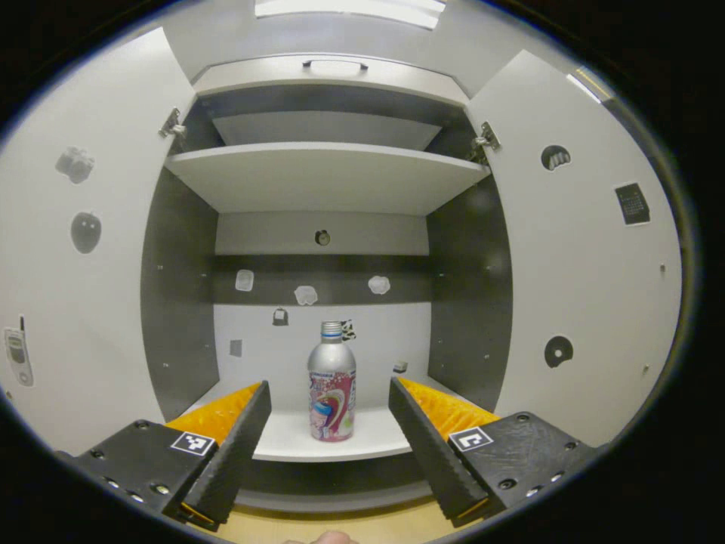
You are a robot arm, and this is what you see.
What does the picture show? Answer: A gripper's two jaws reach toward a metallic bottle with a colorful label standing in an open white and dark grey cabinet with stickers on it.
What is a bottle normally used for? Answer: It is used for holding and pouring drinks or other liquids.
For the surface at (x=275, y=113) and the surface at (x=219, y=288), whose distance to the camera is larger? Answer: the surface at (x=219, y=288)
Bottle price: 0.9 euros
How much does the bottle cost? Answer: The bottle costs 0.9 euros.
